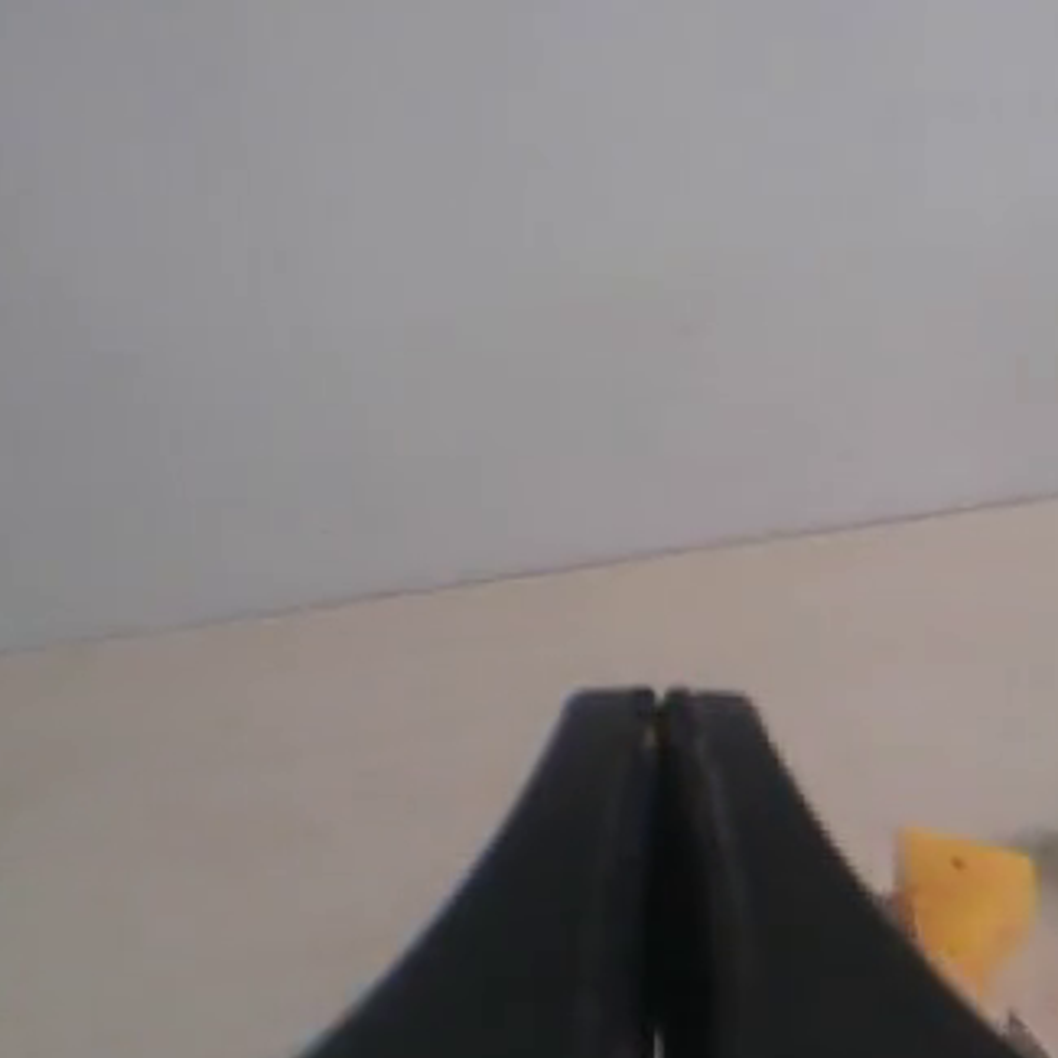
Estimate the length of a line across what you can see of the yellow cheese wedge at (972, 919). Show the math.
True size ≈ 4.5 cm
Edges: (896, 903), (1026, 932)
Size in pixels = √((1026 − 896)² + (932 − 903)²) = 133 px
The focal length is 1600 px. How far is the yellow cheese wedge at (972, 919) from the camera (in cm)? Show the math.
Distance = focal length × true size ÷ size in pixels = 1600 × 4.5 ÷ 133 = 54.1 cm
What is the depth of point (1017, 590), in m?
0.76
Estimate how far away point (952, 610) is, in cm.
75.1
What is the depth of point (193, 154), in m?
0.66
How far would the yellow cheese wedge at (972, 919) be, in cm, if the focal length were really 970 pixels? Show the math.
Distance = focal length × true size ÷ size in pixels = 970 × 4.5 ÷ 133 = 32.8 cm
